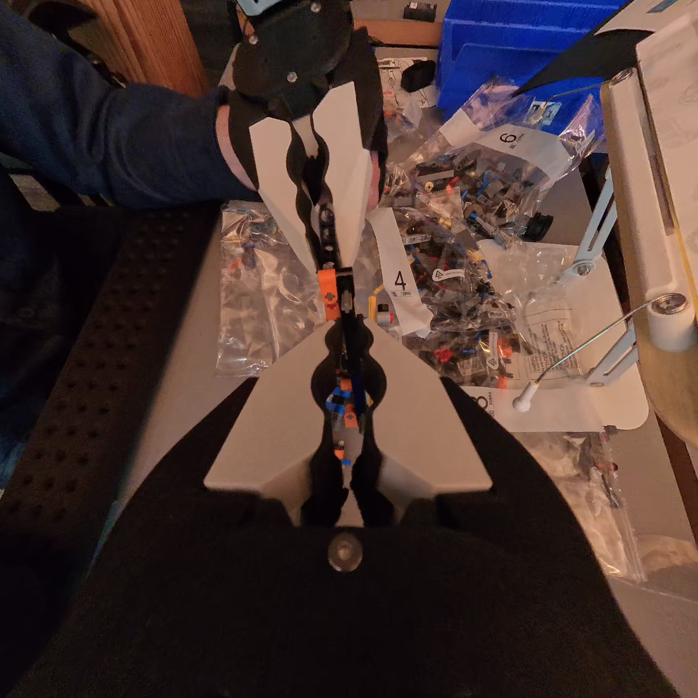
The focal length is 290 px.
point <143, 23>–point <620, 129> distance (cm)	74.1
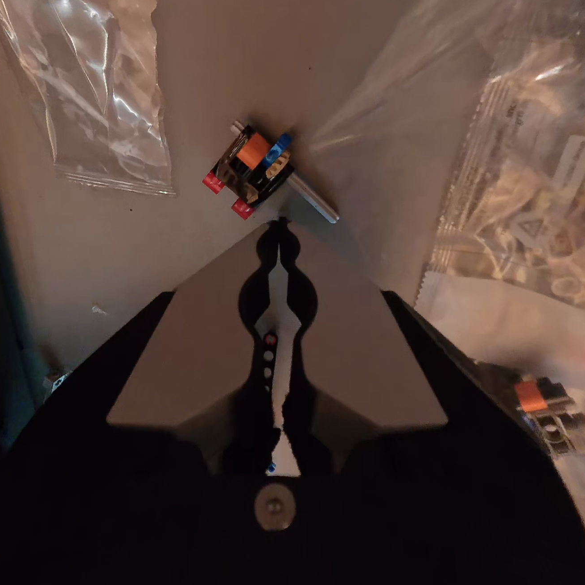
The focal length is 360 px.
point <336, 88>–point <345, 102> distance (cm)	0.6
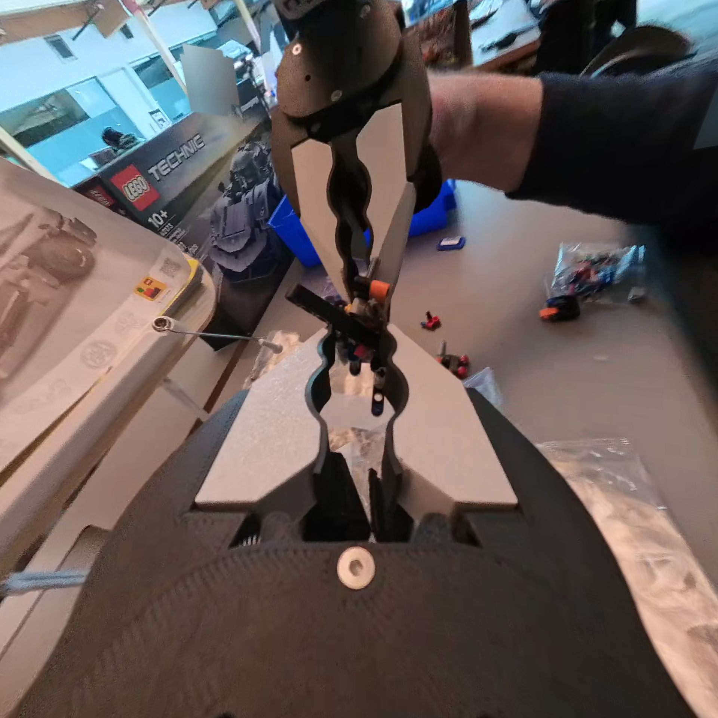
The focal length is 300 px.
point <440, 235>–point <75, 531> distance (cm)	63.8
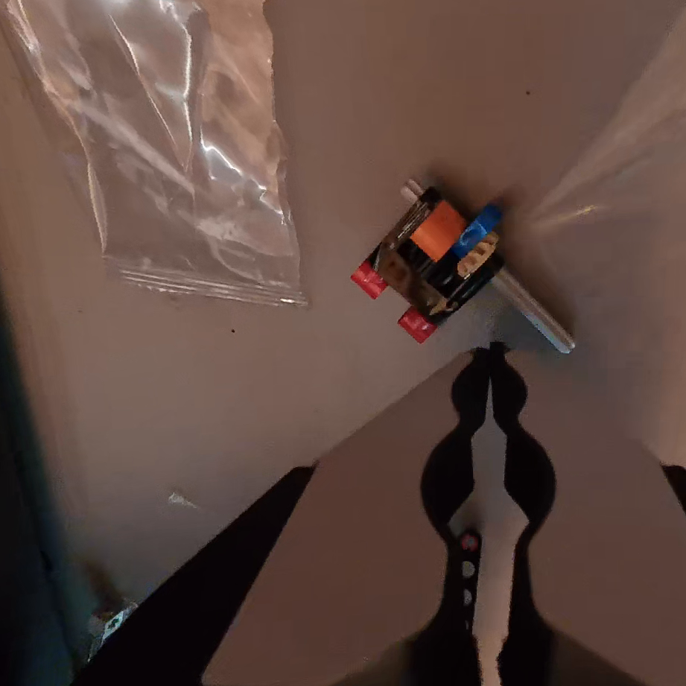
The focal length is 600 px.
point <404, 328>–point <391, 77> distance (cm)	5.6
